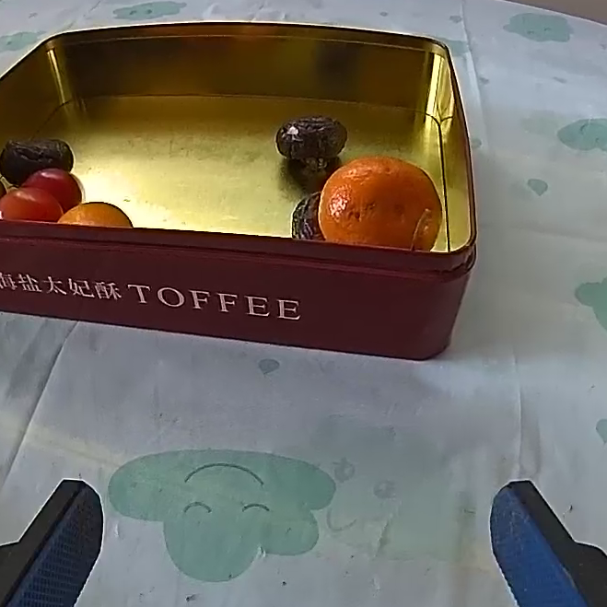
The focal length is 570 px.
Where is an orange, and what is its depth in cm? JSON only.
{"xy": [373, 202], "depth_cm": 17.8}
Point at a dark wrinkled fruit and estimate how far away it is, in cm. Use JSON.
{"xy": [25, 157], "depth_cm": 24.3}
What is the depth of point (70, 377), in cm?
19.9
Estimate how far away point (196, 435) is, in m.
0.186
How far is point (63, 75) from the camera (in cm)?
30.9
